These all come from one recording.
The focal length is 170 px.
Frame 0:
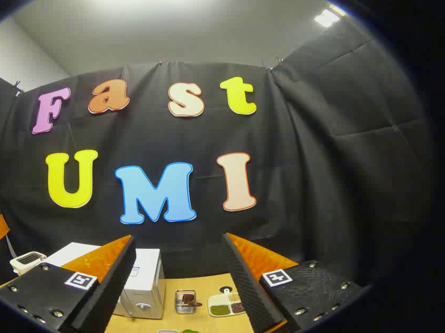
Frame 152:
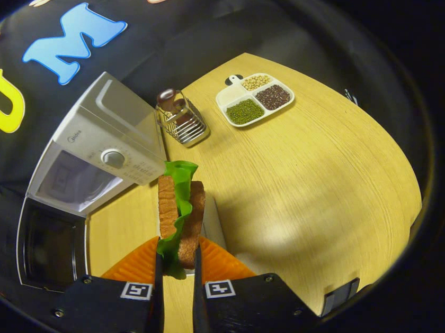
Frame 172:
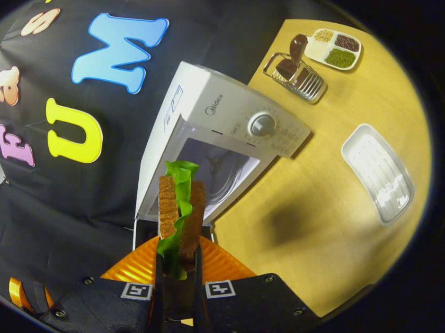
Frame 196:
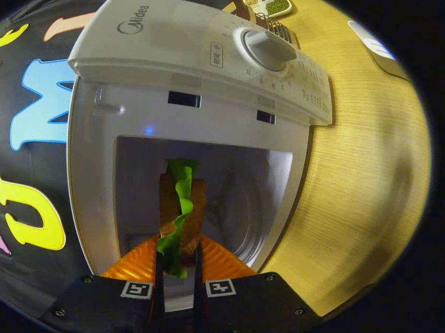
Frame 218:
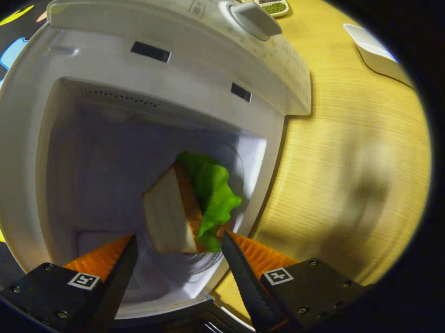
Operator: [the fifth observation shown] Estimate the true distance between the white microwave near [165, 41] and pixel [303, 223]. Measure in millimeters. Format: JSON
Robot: {"answer_mm": 222}
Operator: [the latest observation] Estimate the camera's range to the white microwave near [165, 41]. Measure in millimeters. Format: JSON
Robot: {"answer_mm": 66}
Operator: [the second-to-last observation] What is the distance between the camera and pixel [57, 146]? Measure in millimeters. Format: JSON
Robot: {"answer_mm": 287}
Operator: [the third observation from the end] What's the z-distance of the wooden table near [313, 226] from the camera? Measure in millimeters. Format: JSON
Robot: {"answer_mm": 263}
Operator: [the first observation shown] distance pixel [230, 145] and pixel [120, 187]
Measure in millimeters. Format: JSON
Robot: {"answer_mm": 554}
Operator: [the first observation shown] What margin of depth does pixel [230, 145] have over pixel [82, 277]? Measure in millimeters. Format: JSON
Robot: {"answer_mm": 765}
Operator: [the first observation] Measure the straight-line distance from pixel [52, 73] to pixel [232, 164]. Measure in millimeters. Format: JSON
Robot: {"answer_mm": 2545}
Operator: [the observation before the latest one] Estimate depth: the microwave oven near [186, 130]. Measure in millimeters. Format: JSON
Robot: {"answer_mm": 109}
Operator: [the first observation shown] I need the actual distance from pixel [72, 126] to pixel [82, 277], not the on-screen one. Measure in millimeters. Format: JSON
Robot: {"answer_mm": 896}
